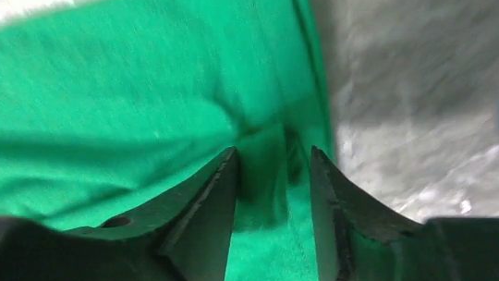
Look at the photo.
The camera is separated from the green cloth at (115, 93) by 167 millimeters.
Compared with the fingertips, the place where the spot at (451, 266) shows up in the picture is lower.
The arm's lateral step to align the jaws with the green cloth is 74 millimeters left.
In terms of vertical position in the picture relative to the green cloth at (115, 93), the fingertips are further down.
